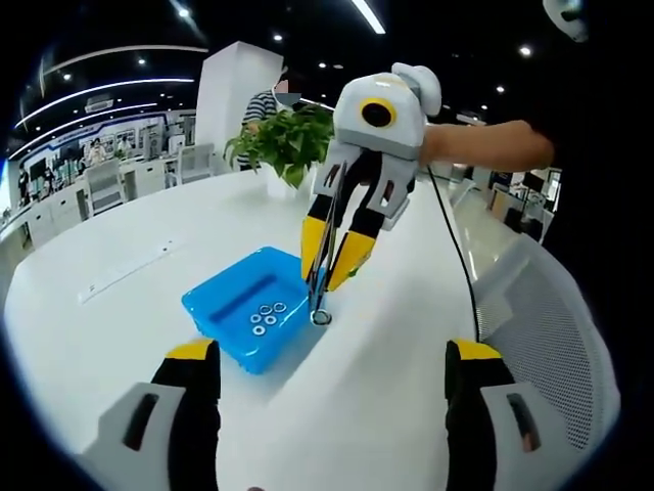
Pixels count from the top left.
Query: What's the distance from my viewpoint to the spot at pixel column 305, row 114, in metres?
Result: 0.628 m.
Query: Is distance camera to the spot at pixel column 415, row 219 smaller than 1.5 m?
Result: Yep.
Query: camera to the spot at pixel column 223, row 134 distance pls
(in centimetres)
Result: 252.9 cm.
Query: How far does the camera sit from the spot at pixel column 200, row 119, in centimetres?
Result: 256.9 cm.
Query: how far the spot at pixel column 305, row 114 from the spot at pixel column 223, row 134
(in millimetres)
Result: 2675 mm.
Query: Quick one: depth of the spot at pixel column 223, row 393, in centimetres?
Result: 16.3 cm.
